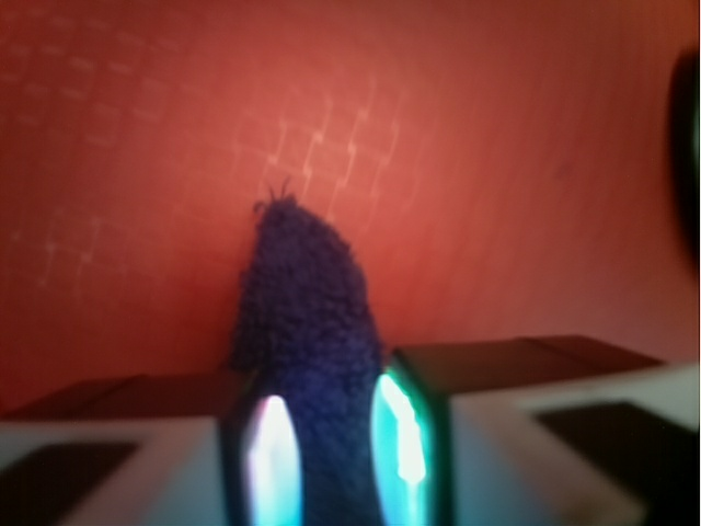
1. What is the distance between the camera and pixel (585, 230)?
0.112 m
2. How far away from the viewer does pixel (509, 122) sit?
0.106 m
3. Estimate the distance from the camera to pixel (539, 90).
0.107 m
4. Need depth of pixel (150, 308) from the camera.
0.098 m
